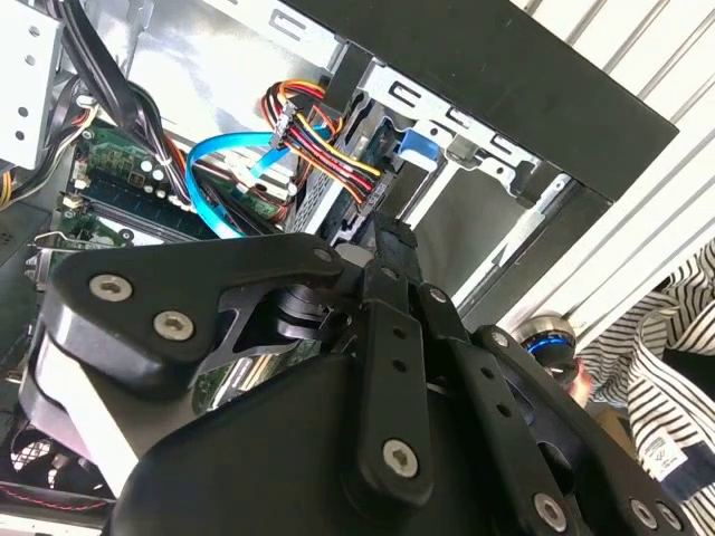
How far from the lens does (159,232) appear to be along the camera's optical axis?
0.34m

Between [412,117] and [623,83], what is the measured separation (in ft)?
0.86

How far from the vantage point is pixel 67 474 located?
33.4 centimetres

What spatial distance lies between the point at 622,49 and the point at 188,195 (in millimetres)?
326

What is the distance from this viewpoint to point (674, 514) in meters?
0.08

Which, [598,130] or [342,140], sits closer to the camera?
[598,130]

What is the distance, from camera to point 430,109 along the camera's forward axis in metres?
0.17

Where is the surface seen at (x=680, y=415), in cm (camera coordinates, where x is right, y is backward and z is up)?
(46.5, -62.5, -21.4)

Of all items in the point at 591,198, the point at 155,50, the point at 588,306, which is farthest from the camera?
the point at 588,306

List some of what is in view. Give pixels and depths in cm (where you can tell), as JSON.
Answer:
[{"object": "blue data cable", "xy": [193, 180]}, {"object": "multicoloured power connector", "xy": [324, 152], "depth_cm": 18.6}]

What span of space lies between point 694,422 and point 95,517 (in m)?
0.72

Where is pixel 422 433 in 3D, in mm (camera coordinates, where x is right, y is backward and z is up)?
(11, -69, -26)

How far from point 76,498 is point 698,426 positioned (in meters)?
0.73

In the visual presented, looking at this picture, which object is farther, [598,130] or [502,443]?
[598,130]

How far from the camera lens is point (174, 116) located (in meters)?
0.33

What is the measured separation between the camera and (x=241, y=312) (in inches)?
3.74

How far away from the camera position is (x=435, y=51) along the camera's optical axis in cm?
14.8

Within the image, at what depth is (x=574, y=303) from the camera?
464mm
